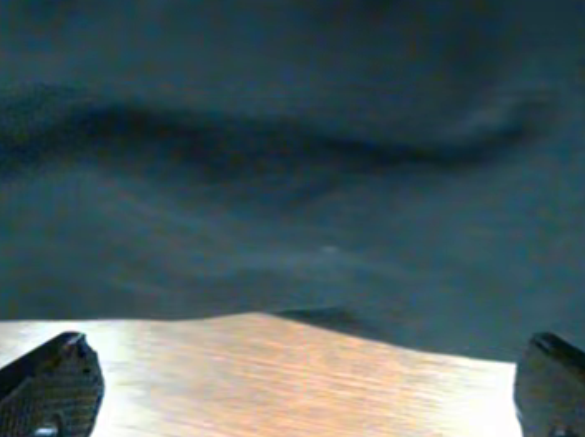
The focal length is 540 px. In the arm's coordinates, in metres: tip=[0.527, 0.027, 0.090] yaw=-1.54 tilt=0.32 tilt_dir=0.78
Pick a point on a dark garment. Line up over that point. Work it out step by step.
Dark garment: at (403, 123)
Going straight down, the gripper lands at: (354, 247)
Error right in the picture: about 0.012 m
Error up in the picture: about 0.037 m
Picture right, in the arm's axes = (cos(yaw), sin(yaw)) = (cos(-1.54), sin(-1.54)) = (0.031, -1.000)
Picture up, in the arm's axes = (-sin(yaw), cos(yaw)) = (1.000, 0.031)
Move = error right * picture right + error up * picture up = 0.012 * (0.031, -1.000) + 0.037 * (1.000, 0.031) = (0.037, -0.011) m
Goal = tip + move = (0.527, 0.027) + (0.037, -0.011) = (0.564, 0.016) m
Distance to move = sqrt(0.037^2 + (-0.011)^2) = 0.039 m
Lined up to begin with (within 0.02 m)? 0.039 >= 0.02, so no
